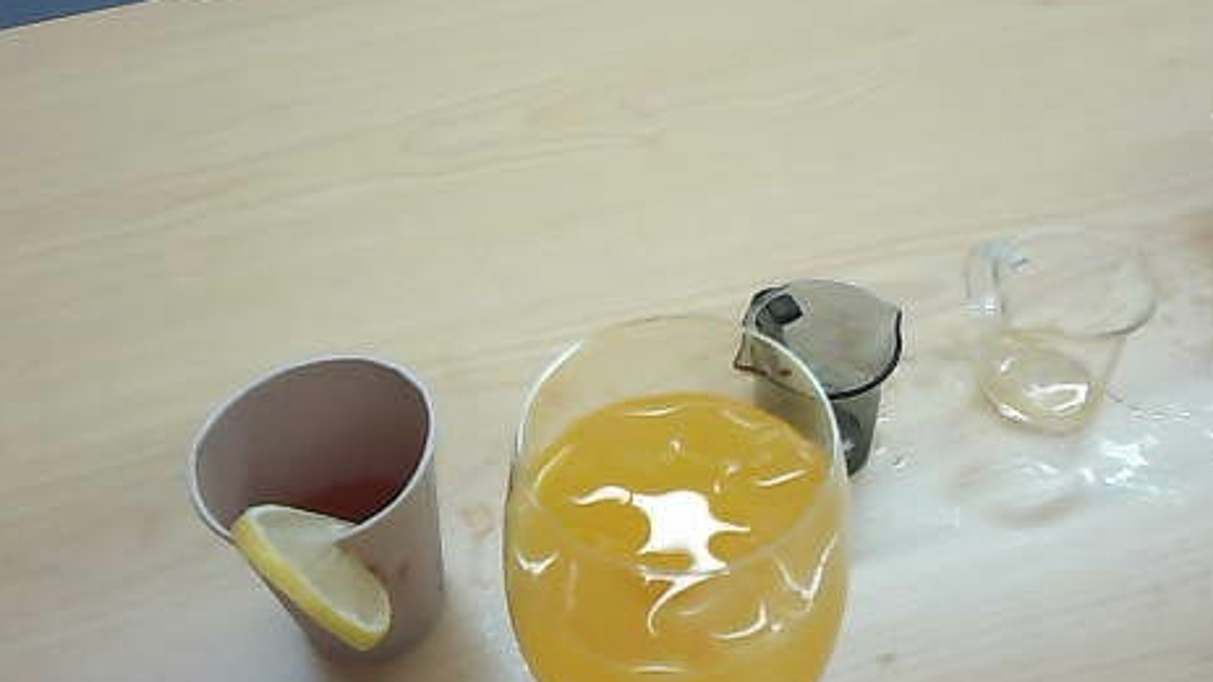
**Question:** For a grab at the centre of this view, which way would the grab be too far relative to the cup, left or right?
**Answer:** left

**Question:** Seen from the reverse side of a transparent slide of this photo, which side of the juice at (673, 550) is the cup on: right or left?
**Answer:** left

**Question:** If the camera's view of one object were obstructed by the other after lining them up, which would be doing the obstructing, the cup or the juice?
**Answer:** the juice

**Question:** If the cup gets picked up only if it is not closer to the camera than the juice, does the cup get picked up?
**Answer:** yes

